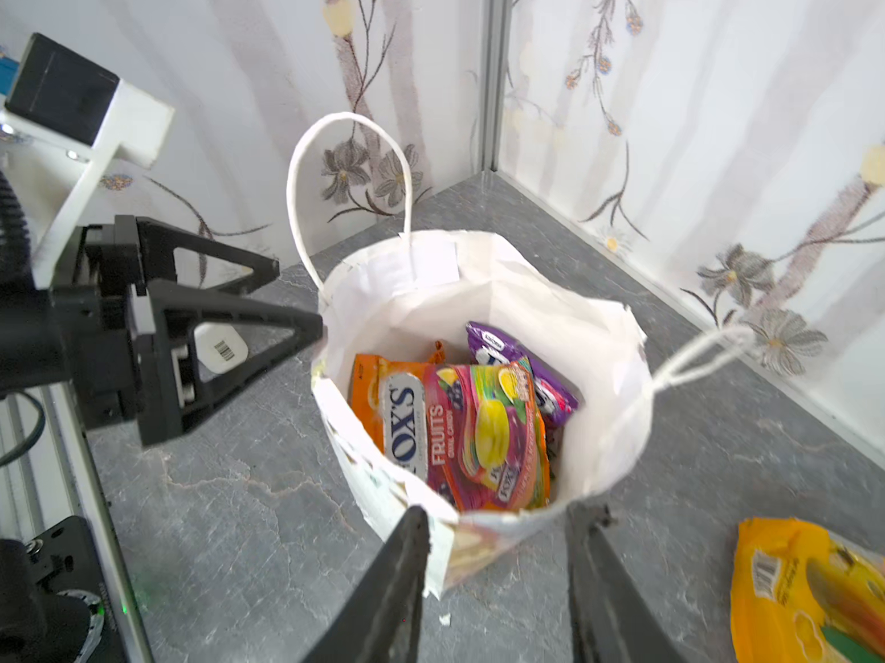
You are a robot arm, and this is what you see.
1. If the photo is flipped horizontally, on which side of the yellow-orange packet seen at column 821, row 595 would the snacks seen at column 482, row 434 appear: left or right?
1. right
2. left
1. right
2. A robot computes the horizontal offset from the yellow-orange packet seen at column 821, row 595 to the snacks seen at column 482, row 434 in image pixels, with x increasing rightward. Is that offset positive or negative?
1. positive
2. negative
2. negative
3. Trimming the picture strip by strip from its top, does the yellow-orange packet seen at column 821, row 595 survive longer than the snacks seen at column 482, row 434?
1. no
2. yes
2. yes
